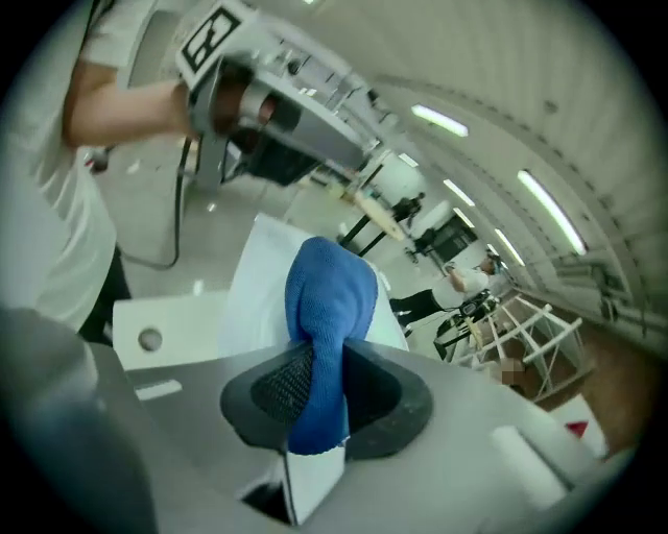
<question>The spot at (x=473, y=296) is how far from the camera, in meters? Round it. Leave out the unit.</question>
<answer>1.3</answer>
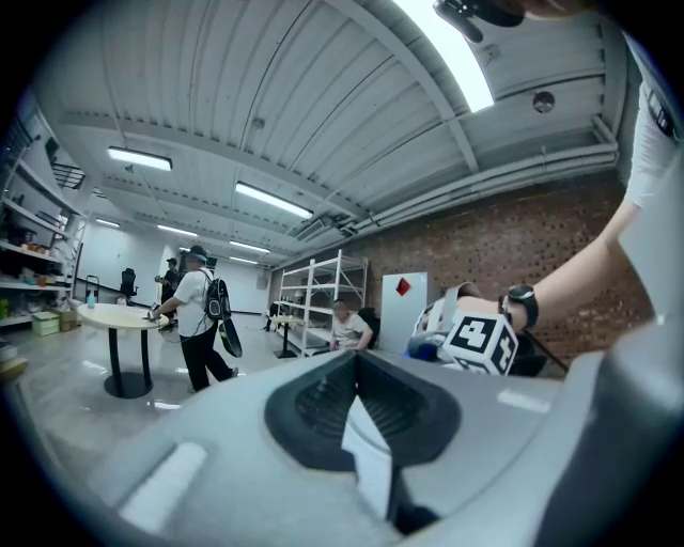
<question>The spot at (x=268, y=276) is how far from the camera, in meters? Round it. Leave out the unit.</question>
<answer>5.4</answer>
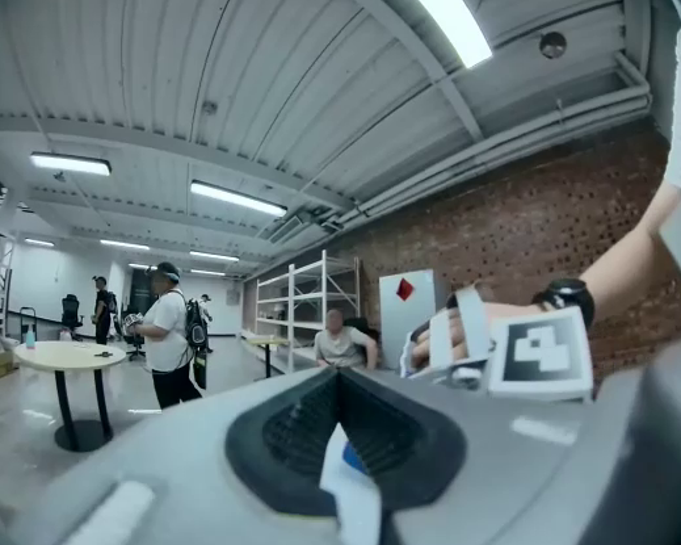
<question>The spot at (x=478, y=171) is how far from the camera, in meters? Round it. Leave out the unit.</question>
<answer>1.6</answer>
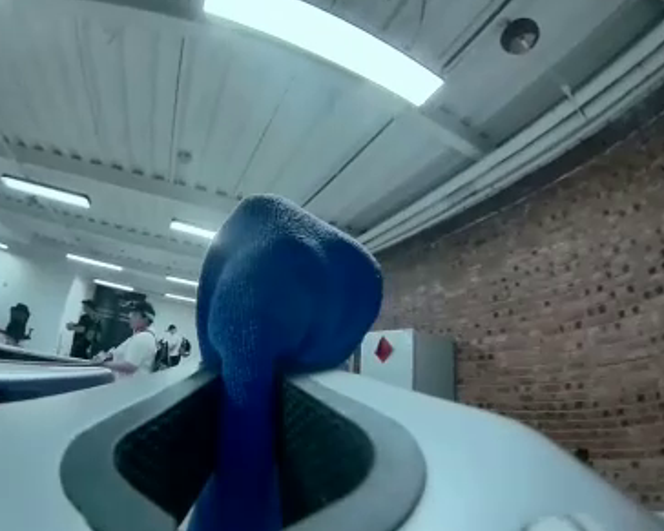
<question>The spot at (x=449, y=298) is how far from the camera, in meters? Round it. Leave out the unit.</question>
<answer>2.3</answer>
